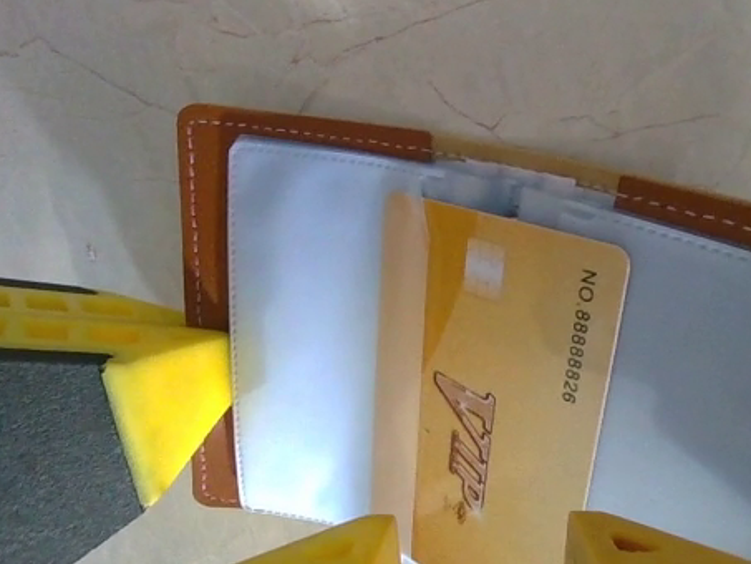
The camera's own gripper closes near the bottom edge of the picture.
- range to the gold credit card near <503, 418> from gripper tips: 1.4 in
